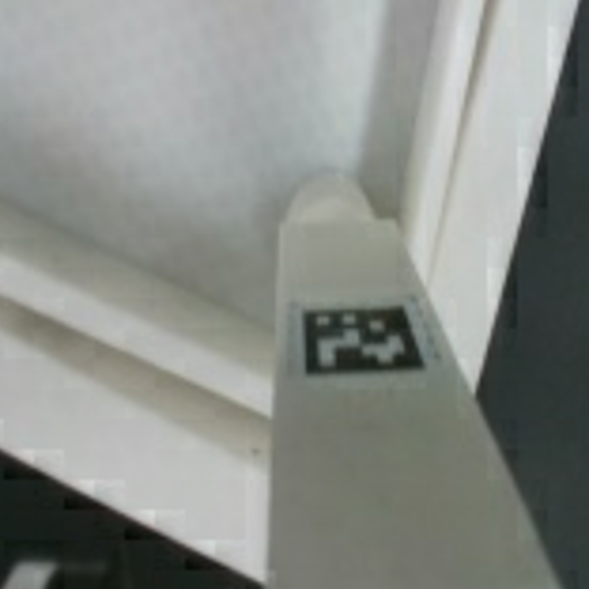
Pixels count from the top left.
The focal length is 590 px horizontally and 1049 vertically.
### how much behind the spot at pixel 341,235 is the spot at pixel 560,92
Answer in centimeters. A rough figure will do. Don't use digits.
Four centimetres.

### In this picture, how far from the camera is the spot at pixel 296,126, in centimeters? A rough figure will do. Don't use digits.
Nineteen centimetres.

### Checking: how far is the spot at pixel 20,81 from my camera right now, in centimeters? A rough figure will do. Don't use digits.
Nineteen centimetres.

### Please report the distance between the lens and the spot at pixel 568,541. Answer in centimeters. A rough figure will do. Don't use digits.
Twenty-one centimetres.

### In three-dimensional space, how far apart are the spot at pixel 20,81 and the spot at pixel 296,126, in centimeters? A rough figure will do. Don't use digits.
Eight centimetres.

